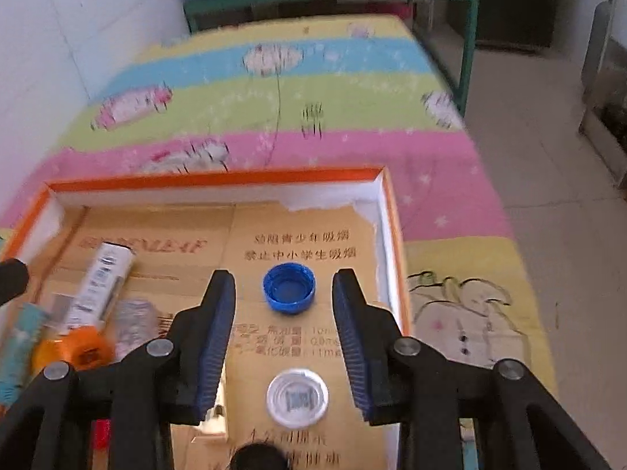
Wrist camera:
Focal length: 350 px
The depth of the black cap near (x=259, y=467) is 5.0 inches.
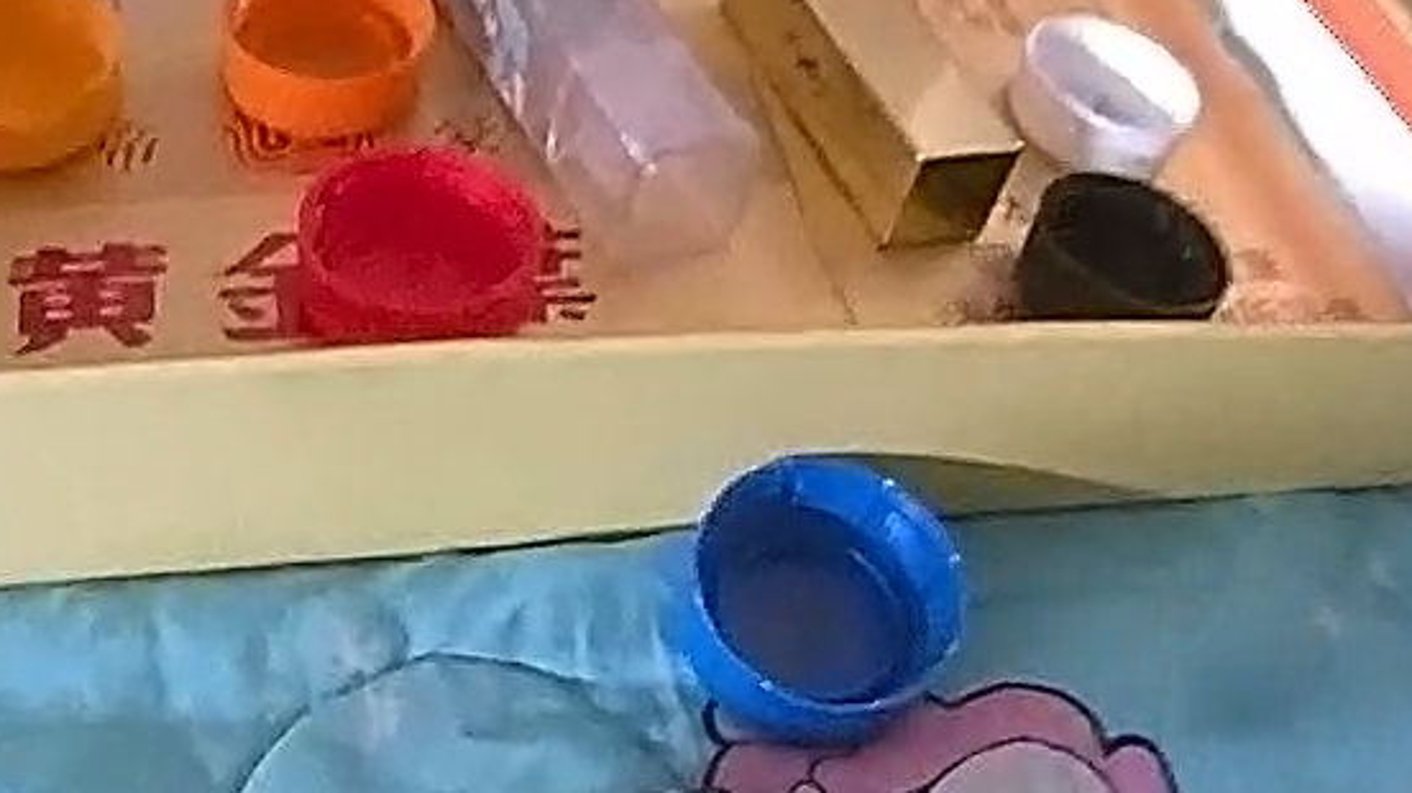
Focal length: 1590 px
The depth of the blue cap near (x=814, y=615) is 6.9 inches.
